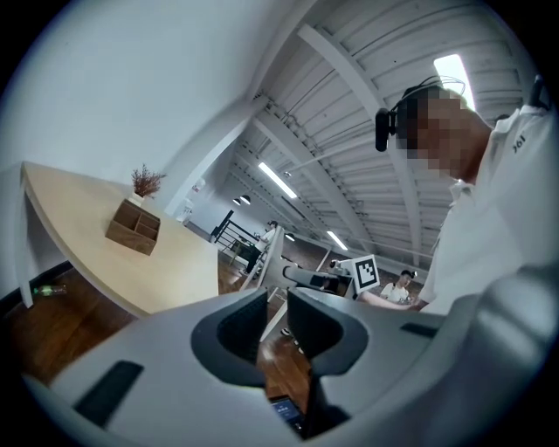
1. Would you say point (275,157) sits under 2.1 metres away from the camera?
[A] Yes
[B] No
[B]
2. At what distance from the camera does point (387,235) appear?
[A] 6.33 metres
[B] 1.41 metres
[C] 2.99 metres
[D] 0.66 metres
[C]
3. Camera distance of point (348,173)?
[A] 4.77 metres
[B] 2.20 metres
[B]
